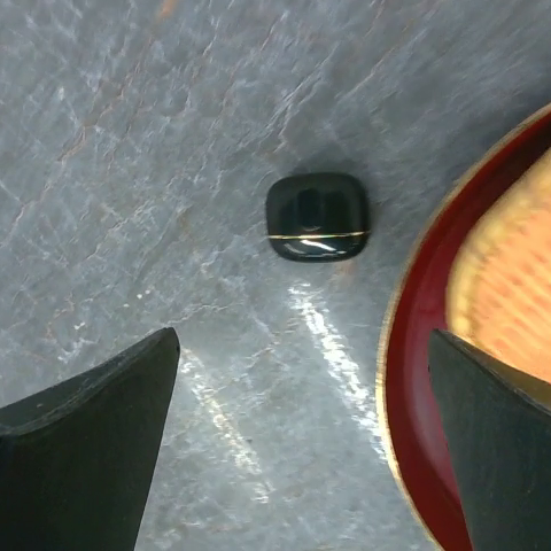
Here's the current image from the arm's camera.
Tell me whether the red plate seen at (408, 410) sits left of the fingers. Answer yes or no. No
how far forward along the approach axis is the red plate relative to the finger tips
Tell me briefly. Around 2 cm forward.
